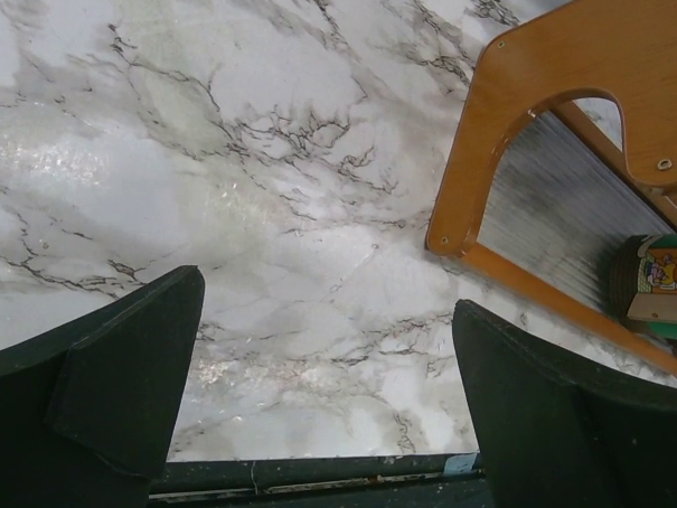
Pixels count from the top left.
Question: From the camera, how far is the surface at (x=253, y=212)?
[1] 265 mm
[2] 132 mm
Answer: 1

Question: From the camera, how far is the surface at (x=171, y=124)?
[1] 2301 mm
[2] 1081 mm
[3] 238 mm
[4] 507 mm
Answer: 3

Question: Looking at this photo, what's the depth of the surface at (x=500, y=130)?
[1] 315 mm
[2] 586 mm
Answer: 1

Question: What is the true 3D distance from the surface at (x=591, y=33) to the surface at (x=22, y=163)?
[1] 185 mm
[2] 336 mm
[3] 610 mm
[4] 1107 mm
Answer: 2

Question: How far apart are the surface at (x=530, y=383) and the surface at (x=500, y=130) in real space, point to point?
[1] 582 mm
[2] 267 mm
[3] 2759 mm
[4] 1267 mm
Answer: 2

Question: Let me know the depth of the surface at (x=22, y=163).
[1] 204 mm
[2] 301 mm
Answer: 1

